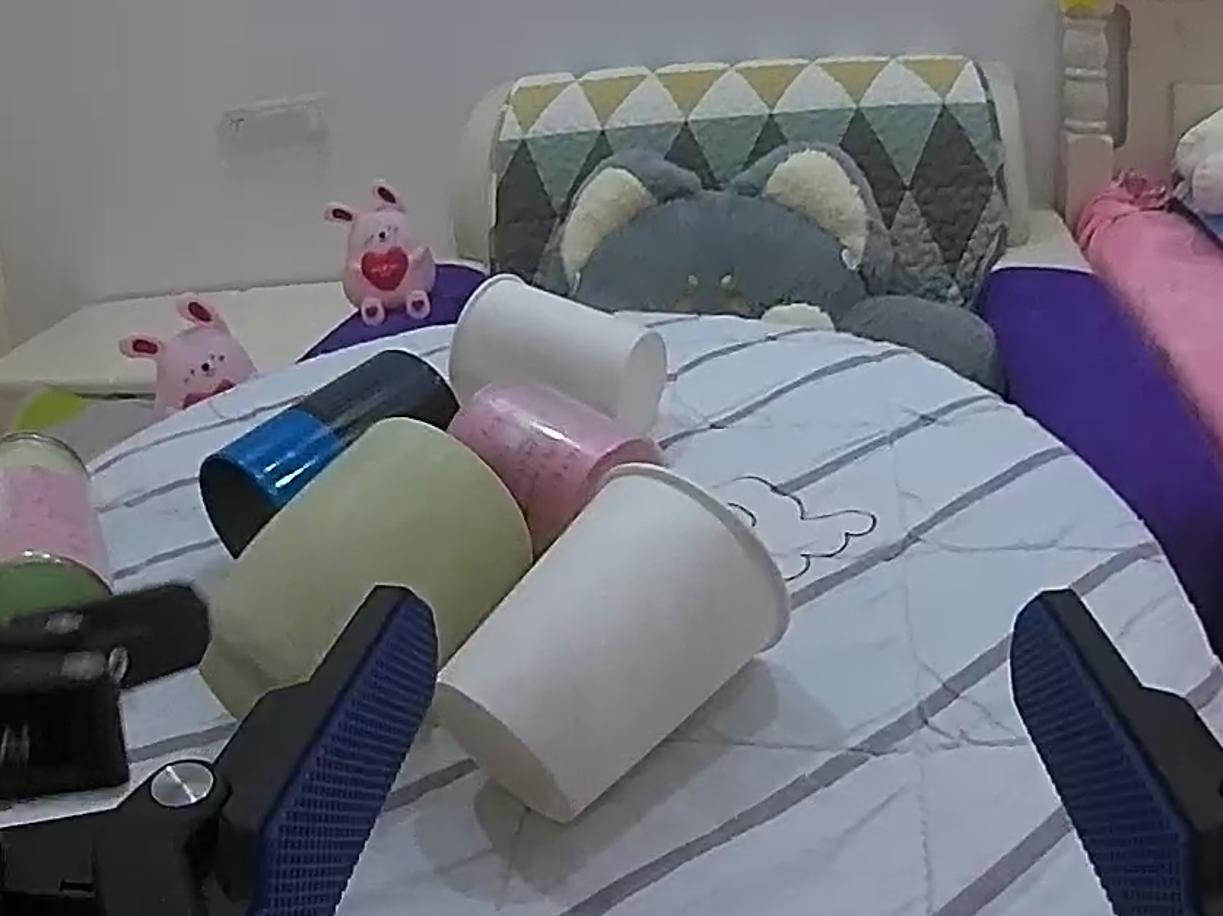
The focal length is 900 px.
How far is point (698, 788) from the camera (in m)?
0.229
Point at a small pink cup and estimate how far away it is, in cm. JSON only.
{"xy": [545, 445], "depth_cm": 31.3}
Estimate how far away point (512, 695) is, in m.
0.204
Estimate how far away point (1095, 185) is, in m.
1.176
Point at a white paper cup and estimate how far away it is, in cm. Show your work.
Pixel: (658, 590)
Endpoints: (537, 562), (683, 721)
Span in the image = sqrt((683 - 537)^2 + (721 - 562)^2) = 216 px
Physical span: about 5.9 cm
Distance = focal length * physical span / span in the image = 900 * 5.9 / 216 = 24.6 cm
